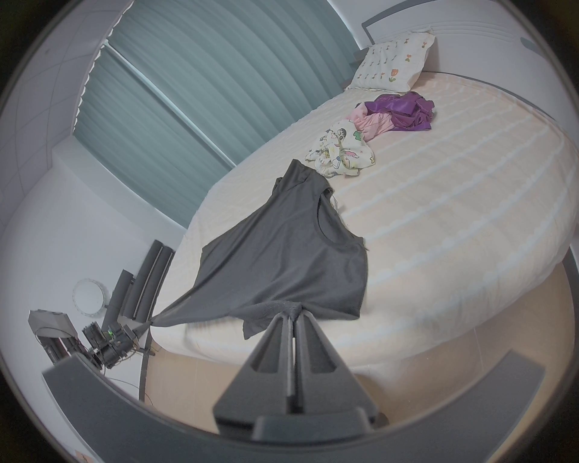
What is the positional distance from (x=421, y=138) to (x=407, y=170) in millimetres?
140

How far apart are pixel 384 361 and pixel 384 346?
0.037 m

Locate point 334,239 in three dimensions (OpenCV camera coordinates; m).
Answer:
(0.092, 0.016, 0.306)

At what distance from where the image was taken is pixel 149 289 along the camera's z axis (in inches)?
62.44

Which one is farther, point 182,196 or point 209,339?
point 182,196

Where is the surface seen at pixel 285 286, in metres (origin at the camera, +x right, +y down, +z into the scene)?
(-0.007, 0.110, 0.305)

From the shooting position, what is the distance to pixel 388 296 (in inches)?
7.70

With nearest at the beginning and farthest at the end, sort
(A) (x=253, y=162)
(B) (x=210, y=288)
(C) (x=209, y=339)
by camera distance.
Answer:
(C) (x=209, y=339) < (B) (x=210, y=288) < (A) (x=253, y=162)

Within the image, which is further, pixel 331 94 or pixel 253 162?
pixel 331 94

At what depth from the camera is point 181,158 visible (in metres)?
1.559

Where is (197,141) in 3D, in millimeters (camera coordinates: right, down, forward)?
(-1026, -1009, 1440)

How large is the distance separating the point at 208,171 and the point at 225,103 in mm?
829

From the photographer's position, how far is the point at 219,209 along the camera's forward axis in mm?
895

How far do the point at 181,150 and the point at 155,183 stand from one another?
2.386ft

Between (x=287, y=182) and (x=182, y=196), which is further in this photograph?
(x=182, y=196)

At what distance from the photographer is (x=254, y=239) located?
46.7 centimetres

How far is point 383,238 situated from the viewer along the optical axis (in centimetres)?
24.9

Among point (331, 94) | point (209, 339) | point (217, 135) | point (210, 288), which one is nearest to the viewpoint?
point (209, 339)

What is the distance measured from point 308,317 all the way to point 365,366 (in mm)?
226

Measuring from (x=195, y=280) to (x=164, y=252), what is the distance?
211.2cm

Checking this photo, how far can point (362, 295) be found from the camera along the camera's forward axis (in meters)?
0.217

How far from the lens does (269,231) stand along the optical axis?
441 mm

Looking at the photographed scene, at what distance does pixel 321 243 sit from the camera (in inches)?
12.73
